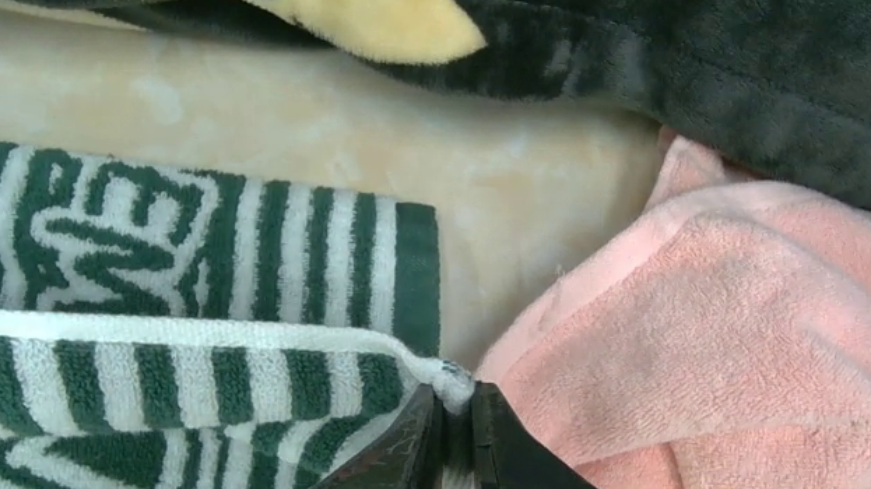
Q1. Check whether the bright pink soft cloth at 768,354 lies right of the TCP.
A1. Yes.

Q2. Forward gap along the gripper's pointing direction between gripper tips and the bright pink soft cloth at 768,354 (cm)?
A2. Approximately 3.5 centimeters.

